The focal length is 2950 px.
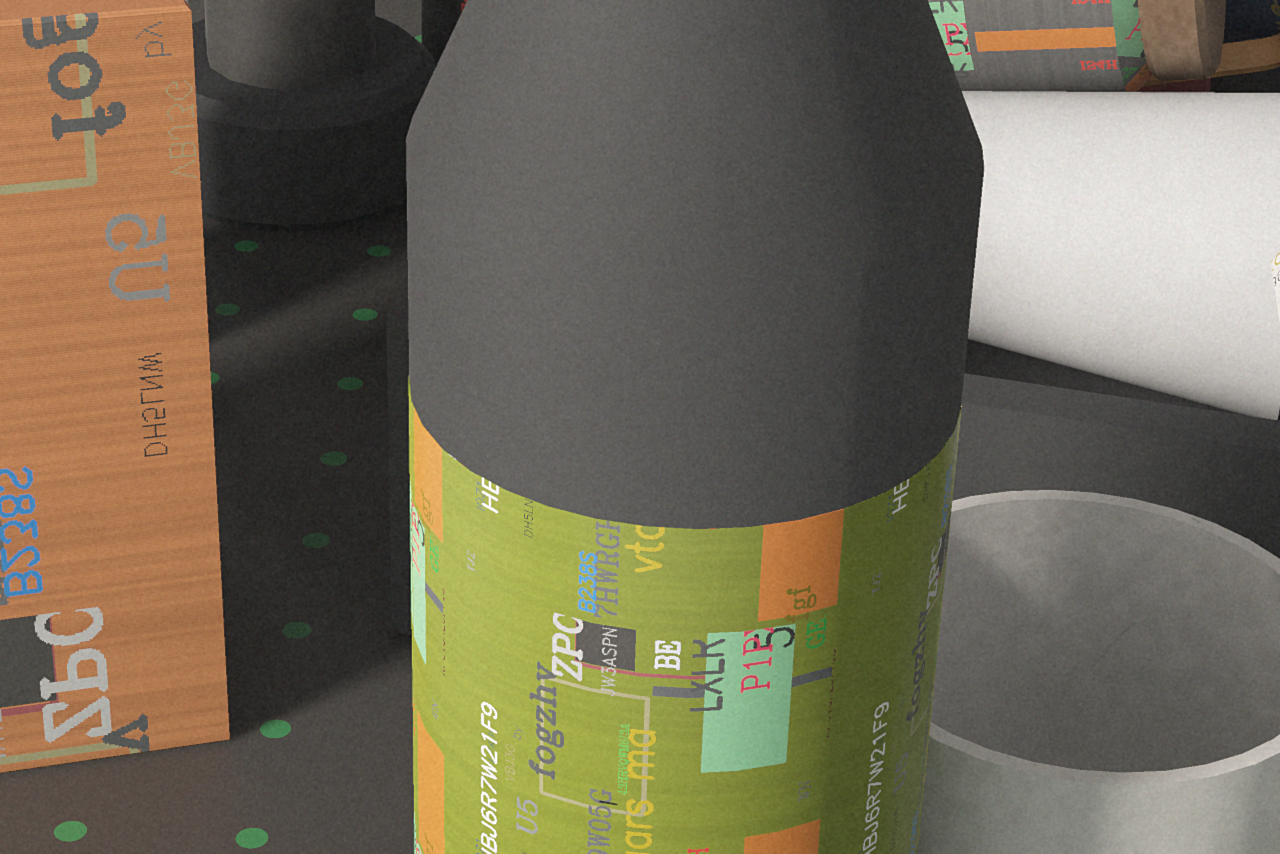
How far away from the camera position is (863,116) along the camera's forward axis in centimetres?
35.9

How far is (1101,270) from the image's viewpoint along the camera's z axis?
0.658 metres

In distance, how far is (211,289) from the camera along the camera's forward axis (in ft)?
2.424

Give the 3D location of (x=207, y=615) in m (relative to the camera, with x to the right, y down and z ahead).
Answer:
(-0.083, 0.036, 0.563)

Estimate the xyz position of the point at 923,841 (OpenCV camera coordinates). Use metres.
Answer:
(0.045, 0.066, 0.470)

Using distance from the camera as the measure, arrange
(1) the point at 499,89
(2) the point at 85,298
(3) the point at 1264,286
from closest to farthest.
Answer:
(1) the point at 499,89, (2) the point at 85,298, (3) the point at 1264,286

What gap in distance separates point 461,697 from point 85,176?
5.91 inches

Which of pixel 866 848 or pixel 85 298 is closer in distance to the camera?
pixel 866 848

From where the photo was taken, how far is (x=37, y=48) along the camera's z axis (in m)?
0.496

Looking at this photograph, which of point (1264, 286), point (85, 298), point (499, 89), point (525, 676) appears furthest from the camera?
point (1264, 286)

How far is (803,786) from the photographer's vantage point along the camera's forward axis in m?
0.400

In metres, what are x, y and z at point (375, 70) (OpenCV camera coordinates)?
(-0.069, -0.093, 0.771)

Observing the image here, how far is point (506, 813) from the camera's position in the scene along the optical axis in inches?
16.03

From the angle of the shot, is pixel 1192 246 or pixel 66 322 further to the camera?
pixel 1192 246

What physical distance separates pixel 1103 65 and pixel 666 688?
1.085ft

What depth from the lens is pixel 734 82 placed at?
0.353 meters

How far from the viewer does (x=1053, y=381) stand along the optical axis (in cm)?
70.5

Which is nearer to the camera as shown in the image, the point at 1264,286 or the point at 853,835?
the point at 853,835

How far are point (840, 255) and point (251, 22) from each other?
16.52 inches

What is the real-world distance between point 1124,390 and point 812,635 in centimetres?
33.1

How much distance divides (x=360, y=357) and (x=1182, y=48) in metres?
0.207

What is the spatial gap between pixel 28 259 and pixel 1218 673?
0.728 feet

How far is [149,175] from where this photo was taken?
20.20 inches
